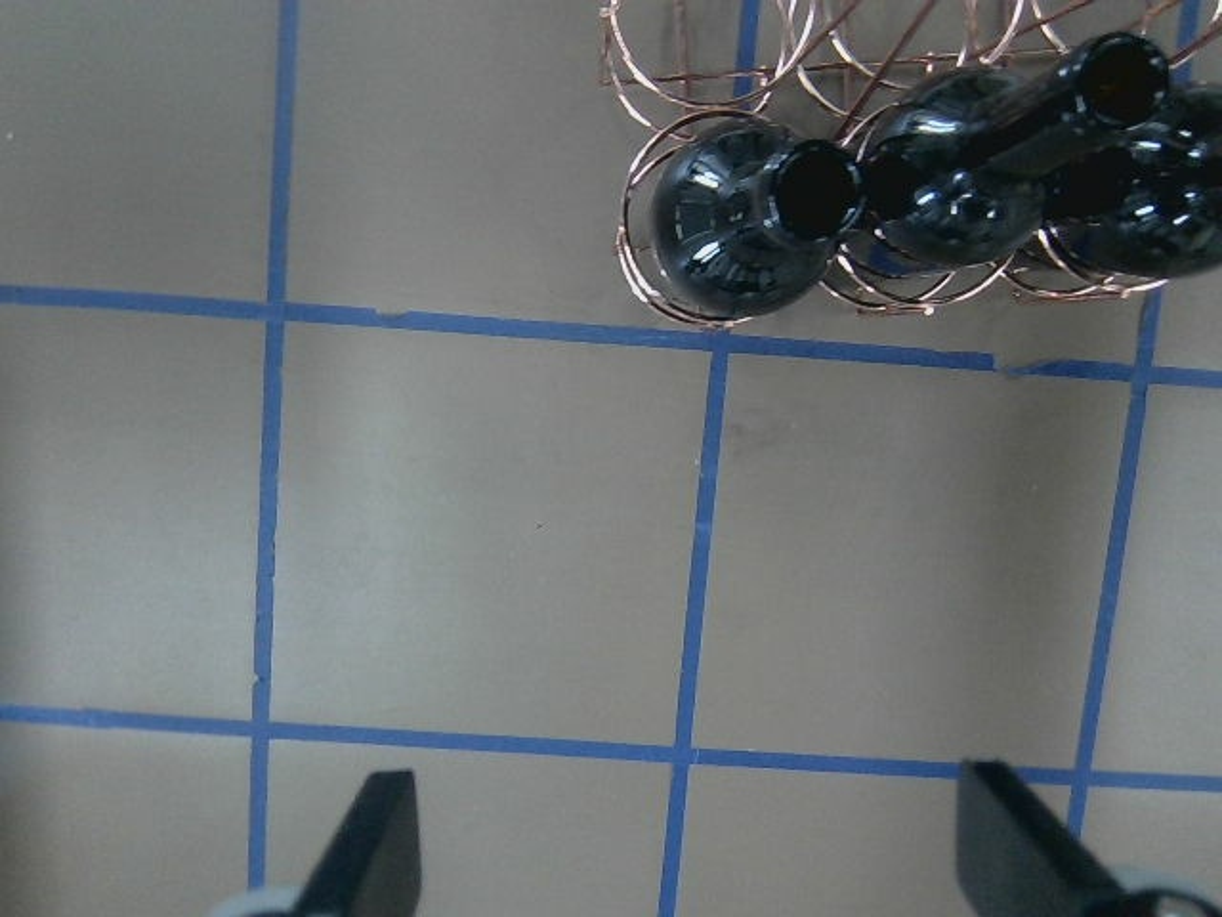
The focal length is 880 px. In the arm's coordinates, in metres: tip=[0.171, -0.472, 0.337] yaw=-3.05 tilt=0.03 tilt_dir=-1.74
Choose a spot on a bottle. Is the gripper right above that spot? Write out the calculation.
Bottle: pixel (961, 157)
Going straight down, the gripper lands at: (635, 521)
Error right in the picture ≈ 0.108 m
Error up in the picture ≈ 0.149 m
Picture right, in the arm's axes = (cos(yaw), sin(yaw)) = (cos(-3.05), sin(-3.05)) = (-0.996, -0.091)
Picture up, in the arm's axes = (-sin(yaw), cos(yaw)) = (0.091, -0.996)
Move = error right * picture right + error up * picture up = 0.108 * (-0.996, -0.091) + 0.149 * (0.091, -0.996) = (-0.094, -0.158) m
Goal = tip + move = (0.171, -0.472) + (-0.094, -0.158) = (0.077, -0.630) m
Length of the move = sqrt((-0.094)^2 + (-0.158)^2) = 0.184 m
Lined up (within 0.02 m)? 0.184 >= 0.02, so no
